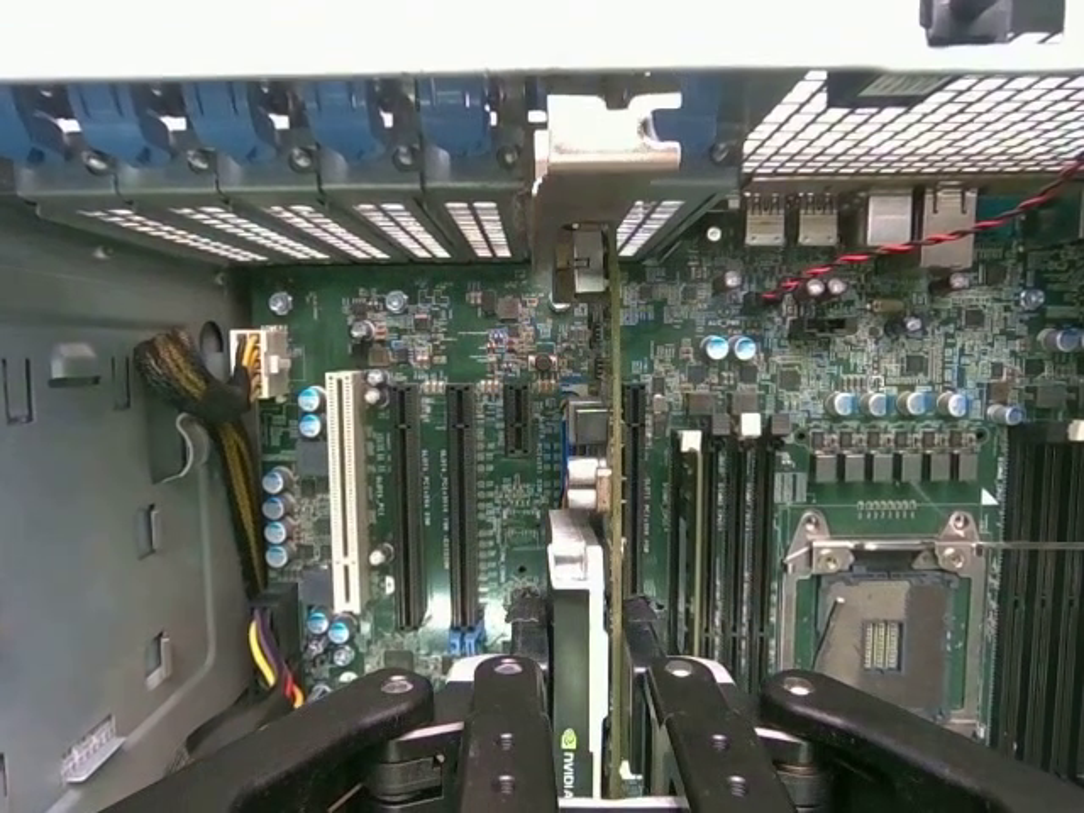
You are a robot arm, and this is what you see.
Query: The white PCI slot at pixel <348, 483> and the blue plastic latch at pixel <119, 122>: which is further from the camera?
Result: The white PCI slot.
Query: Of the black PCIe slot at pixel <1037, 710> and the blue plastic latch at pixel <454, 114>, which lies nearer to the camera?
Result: The blue plastic latch.
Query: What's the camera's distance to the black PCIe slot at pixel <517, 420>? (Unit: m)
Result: Approx. 0.237 m.
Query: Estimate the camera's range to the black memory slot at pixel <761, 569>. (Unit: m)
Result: Approx. 0.245 m.
